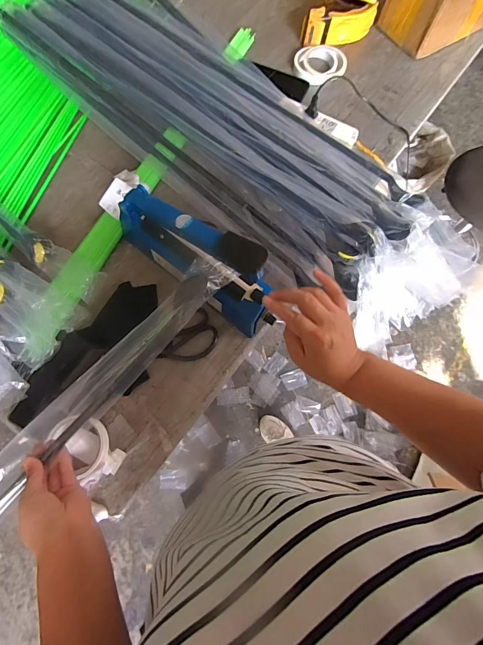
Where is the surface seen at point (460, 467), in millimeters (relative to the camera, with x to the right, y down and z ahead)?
(212, 141, 338)

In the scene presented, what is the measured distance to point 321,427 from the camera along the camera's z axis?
1245 millimetres

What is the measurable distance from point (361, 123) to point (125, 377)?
0.666m

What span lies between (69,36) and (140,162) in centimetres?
31.6

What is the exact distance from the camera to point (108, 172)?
0.639m

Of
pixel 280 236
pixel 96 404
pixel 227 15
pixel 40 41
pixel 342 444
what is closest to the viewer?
pixel 96 404

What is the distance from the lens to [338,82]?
0.709 meters

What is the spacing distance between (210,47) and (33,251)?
0.552 meters

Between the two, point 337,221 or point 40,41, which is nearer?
point 337,221

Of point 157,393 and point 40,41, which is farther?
point 40,41

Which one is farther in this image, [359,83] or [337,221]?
[359,83]

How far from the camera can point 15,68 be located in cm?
68.1

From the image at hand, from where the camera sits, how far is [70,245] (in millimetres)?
584

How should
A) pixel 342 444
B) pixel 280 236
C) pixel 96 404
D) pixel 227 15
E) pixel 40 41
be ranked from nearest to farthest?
pixel 96 404 < pixel 342 444 < pixel 280 236 < pixel 40 41 < pixel 227 15

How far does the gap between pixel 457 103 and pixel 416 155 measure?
75.5 centimetres

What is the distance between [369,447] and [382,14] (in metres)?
1.201

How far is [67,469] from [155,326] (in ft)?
0.658

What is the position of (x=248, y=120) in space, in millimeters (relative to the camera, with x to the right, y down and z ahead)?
(10, -358, 599)

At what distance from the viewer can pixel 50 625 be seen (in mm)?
300

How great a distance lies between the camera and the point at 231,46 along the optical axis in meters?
0.699

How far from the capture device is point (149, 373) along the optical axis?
53.1 cm

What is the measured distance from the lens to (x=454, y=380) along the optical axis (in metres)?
1.265

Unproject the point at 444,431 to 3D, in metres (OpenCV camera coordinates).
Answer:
(0.203, 0.110, 0.349)
